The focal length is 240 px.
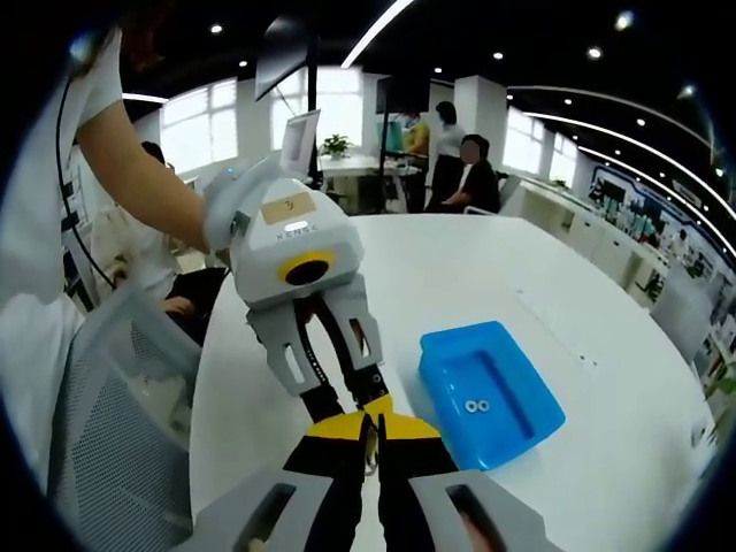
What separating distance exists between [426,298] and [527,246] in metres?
0.51

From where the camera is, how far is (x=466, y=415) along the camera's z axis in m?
0.24

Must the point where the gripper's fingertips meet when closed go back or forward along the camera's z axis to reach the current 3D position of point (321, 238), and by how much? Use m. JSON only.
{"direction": "back", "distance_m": 0.021}

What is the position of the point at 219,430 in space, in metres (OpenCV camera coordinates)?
(-0.171, 0.153, 0.204)

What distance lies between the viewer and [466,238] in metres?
0.66

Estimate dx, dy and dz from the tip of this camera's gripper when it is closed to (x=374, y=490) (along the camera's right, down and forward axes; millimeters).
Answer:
(-1, 122, 50)

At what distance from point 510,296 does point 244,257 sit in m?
0.48

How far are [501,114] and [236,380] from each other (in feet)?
15.40

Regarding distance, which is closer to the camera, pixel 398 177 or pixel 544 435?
pixel 544 435

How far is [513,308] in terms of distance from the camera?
1.326 feet

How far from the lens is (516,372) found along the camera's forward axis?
0.832 feet

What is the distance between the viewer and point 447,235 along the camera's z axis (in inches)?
26.47

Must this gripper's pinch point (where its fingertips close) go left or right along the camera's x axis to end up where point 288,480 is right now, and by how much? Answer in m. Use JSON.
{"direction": "left", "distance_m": 0.026}

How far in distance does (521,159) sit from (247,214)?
5.81 metres

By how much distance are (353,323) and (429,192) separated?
261.8 cm

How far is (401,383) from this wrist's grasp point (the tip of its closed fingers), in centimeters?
16.5

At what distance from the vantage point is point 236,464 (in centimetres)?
17.8

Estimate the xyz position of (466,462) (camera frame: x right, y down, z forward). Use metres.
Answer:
(0.093, 0.165, 0.184)

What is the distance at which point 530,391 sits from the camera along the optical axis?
0.748 ft

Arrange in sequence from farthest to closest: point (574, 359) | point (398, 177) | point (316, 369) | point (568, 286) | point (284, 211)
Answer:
point (398, 177), point (568, 286), point (574, 359), point (316, 369), point (284, 211)

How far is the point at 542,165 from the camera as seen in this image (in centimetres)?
401.2

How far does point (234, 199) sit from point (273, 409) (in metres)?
0.23

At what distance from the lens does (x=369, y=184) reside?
2.52 meters

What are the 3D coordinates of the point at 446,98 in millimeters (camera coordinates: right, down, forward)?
(1437, -3736, 3329)

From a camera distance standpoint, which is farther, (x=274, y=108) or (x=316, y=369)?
(x=274, y=108)

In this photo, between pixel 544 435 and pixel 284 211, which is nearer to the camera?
pixel 284 211

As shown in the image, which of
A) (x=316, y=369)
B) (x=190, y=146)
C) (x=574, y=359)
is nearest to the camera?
(x=316, y=369)
